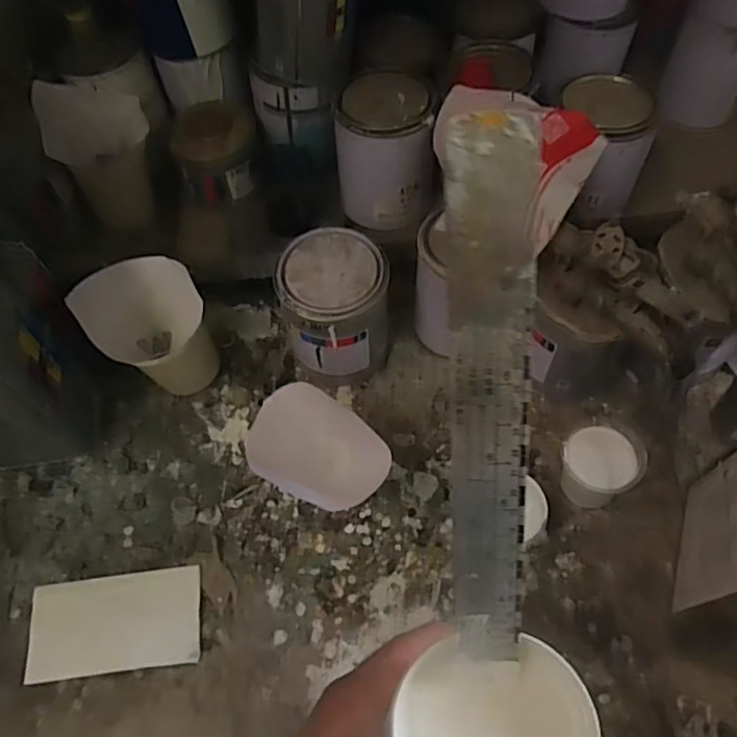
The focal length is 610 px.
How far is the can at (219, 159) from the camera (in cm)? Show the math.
Edges: (211, 101), (211, 206)
Real size ≈ 11.9 cm
Size in the image = 206 - 101 = 105 px
Distance = focal length · real size / size in the image = 610 · 11.9 / 105 = 69.1 cm
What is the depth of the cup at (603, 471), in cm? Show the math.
Edges: (561, 466), (646, 466)
Real size ≈ 7.9 cm
Size in the image = 646 - 561 = 85 px
Distance = focal length · real size / size in the image = 610 · 7.9 / 85 = 56.7 cm
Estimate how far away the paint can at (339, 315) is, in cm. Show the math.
Edges: (331, 227), (331, 383)
Real size ≈ 16.0 cm
Size in the image = 383 - 227 = 156 px
Distance = focal length · real size / size in the image = 610 · 16.0 / 156 = 62.6 cm
